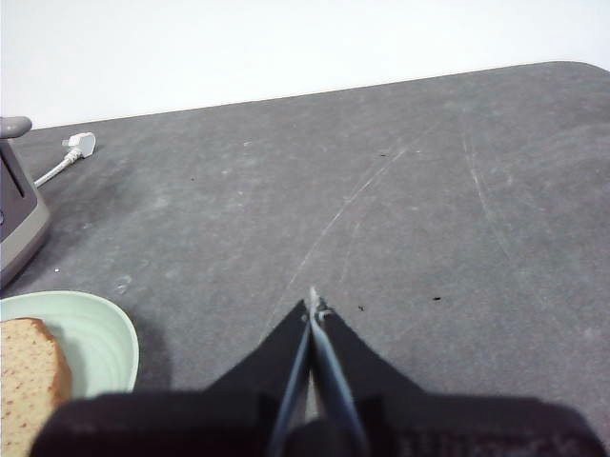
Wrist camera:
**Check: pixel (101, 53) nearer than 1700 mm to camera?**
Yes

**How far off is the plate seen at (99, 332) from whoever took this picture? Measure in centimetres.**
29.6 cm

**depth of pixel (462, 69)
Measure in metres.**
0.731 m

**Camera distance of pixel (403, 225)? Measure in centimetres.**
37.7 cm

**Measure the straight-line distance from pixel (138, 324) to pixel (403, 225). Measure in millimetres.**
227 mm

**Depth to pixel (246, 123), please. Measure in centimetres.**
65.4 cm

